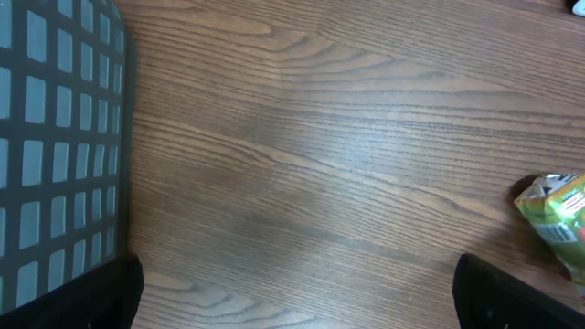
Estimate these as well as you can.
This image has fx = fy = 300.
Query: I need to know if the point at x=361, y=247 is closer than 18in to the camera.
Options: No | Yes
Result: Yes
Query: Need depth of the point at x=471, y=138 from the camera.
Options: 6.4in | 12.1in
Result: 12.1in
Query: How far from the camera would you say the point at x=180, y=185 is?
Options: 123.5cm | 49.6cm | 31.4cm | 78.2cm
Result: 31.4cm
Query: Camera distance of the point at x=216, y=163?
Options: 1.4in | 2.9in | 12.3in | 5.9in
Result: 12.3in
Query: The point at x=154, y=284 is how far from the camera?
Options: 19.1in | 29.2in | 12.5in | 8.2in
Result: 12.5in
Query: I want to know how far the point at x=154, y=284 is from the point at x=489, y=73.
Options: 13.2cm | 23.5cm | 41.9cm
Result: 41.9cm
